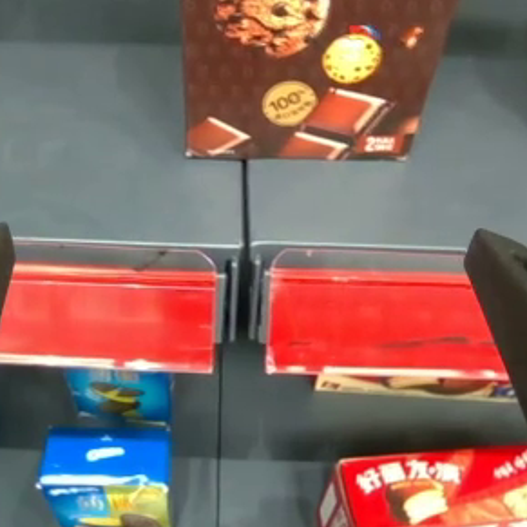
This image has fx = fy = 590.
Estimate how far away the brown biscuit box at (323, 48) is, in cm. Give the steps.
Real size ≈ 9.2 cm
Edge pixels: (185, 48), (440, 48)
Size in the image = 440 - 185 = 255 px
Distance = focal length * real size / size in the image = 590 * 9.2 / 255 = 21.3 cm
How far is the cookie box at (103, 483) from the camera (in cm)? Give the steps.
Real size ≈ 10.0 cm
Edge pixels: (38, 483), (167, 483)
Size in the image = 167 - 38 = 129 px
Distance = focal length * real size / size in the image = 590 * 10.0 / 129 = 45.7 cm
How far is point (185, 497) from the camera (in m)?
0.585
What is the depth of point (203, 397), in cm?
64.7
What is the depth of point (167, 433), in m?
0.495
